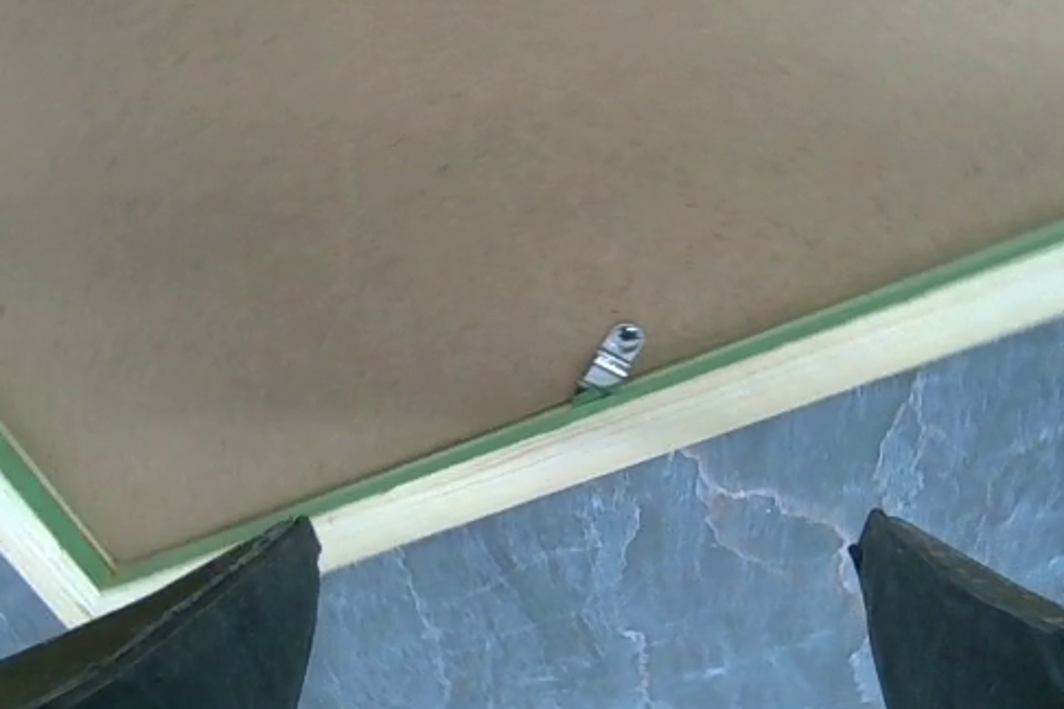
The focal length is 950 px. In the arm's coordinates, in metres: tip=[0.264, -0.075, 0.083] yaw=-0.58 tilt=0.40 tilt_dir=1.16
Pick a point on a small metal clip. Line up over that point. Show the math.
Small metal clip: at (618, 353)
Where the gripper would land: (615, 363)
Gap right in the picture ≈ 0.000 m
Gap up in the picture ≈ 0.002 m
Picture right, in the arm's axes = (cos(yaw), sin(yaw)) = (cos(-0.58), sin(-0.58)) = (0.836, -0.548)
Picture up, in the arm's axes = (-sin(yaw), cos(yaw)) = (0.548, 0.836)
Move = gap right × picture right + gap up × picture up = 0.000 × (0.836, -0.548) + 0.002 × (0.548, 0.836) = (0.001, 0.002) m
Target = tip + move = (0.264, -0.075) + (0.001, 0.002) = (0.265, -0.073) m
Distance to move = √(0.001² + 0.002²) = 0.002 m
Lined up already (within 0.02 m)? 0.002 < 0.02, so yes
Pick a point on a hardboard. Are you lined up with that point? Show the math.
Hardboard: at (283, 156)
Where the gripper would land: (615, 363)
Gap right in the picture ≈ -0.068 m
Gap up in the picture ≈ 0.044 m
Picture right, in the arm's axes = (cos(yaw), sin(yaw)) = (cos(-0.58), sin(-0.58)) = (0.836, -0.548)
Picture up, in the arm's axes = (-sin(yaw), cos(yaw)) = (0.548, 0.836)
Move = gap right × picture right + gap up × picture up = -0.068 × (0.836, -0.548) + 0.044 × (0.548, 0.836) = (-0.033, 0.074) m
Target = tip + move = (0.264, -0.075) + (-0.033, 0.074) = (0.231, -0.001) m
Distance to move = √((-0.033)² + 0.074²) = 0.081 m
Lined up (within 0.02 m)? 0.081 ≥ 0.02, so no
